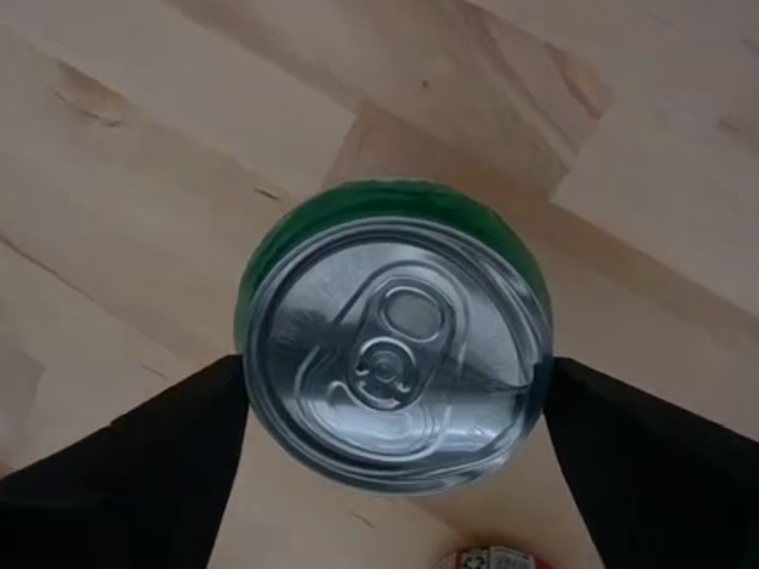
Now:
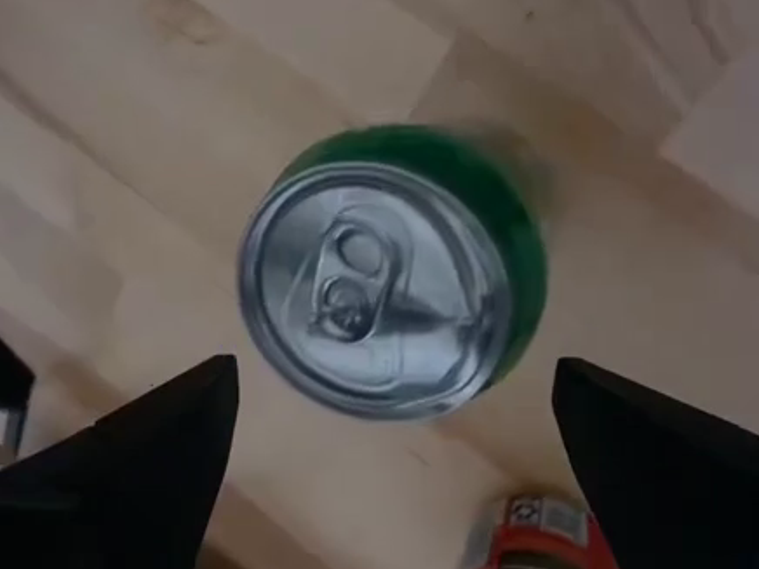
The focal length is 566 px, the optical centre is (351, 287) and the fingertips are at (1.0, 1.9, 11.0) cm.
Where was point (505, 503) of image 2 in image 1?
[455, 557]
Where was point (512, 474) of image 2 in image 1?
[461, 529]
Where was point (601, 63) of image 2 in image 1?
[493, 125]
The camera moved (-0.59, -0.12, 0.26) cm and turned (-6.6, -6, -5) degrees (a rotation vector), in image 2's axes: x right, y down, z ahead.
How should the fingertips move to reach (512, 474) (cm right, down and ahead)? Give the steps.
In image 1: (461, 529)
Lens distortion: small, but the point shifts too little to triangulate reliably
Estimated depth: about 24.2 cm
Right of the camera = (x - centre x) * depth / focal length = (512 - 351) * 24.2 / 566 = 6.9 cm
Down from the camera = (y - centre y) * depth / focal length = (474 - 287) * 24.2 / 566 = 8.0 cm
From the fingertips = (right, down, depth) - fingertips = (6.9, 8.0, 24.2) - (1.0, 1.9, 11.0) = (5.9, 6.1, 13.2) cm
Between the fingers? no
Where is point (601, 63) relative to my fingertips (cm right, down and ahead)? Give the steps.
In image 1: (493, 125)
Lens distortion: small, but the point shifts too little to triangulate reliably
Estimated depth: about 18.6 cm
Right of the camera = (x - centre x) * depth / focal length = (601 - 351) * 18.6 / 566 = 8.2 cm
Down from the camera = (y - centre y) * depth / focal length = (63 - 287) * 18.6 / 566 = -7.4 cm
From the fingertips = (right, down, depth) - fingertips = (8.2, -7.4, 18.6) - (1.0, 1.9, 11.0) = (7.2, -9.3, 7.6) cm
Between the fingers? no
